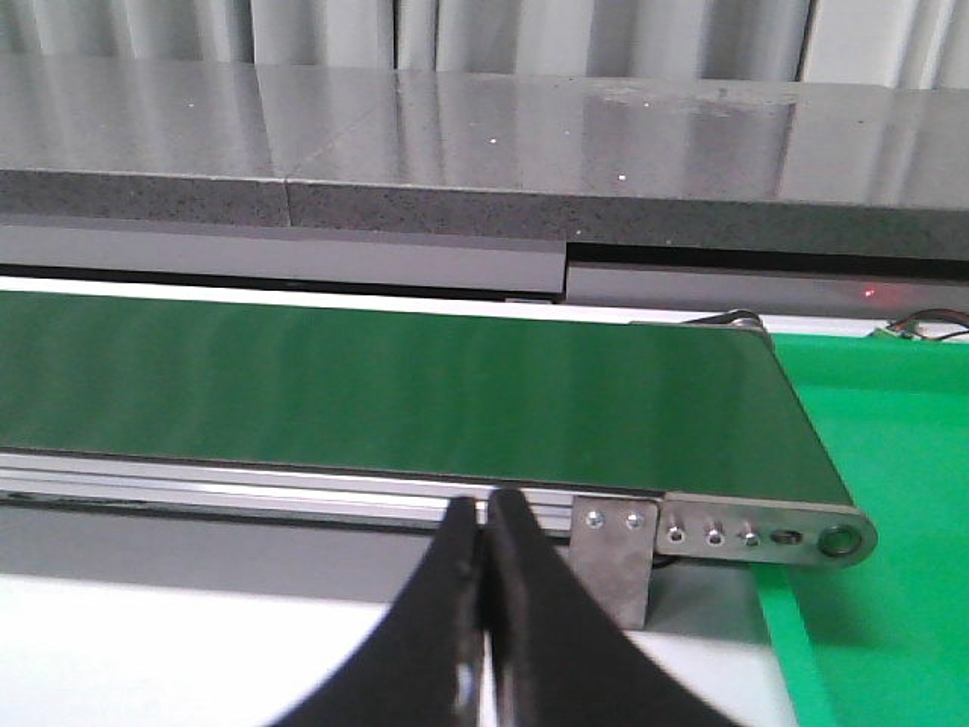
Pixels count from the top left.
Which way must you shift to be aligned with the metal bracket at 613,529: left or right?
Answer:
Right
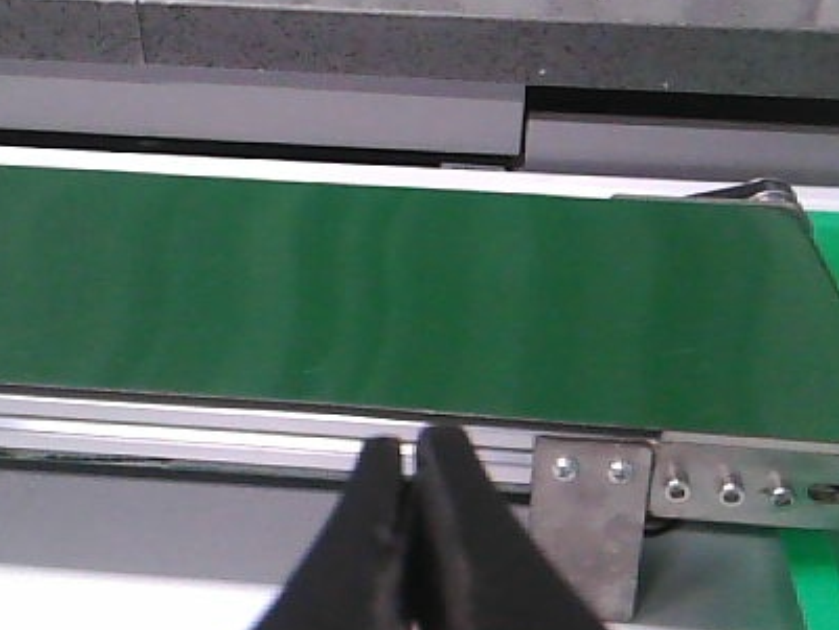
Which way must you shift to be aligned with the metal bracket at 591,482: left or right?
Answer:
Right
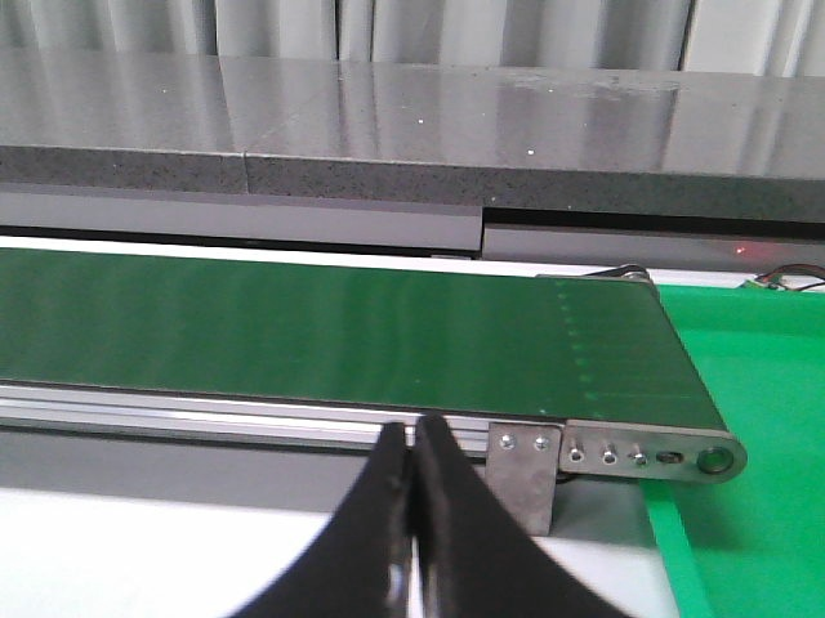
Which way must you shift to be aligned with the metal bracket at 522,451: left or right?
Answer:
Right
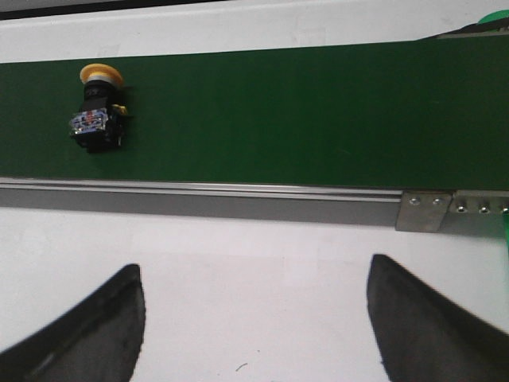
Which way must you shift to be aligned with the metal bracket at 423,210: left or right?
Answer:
Right
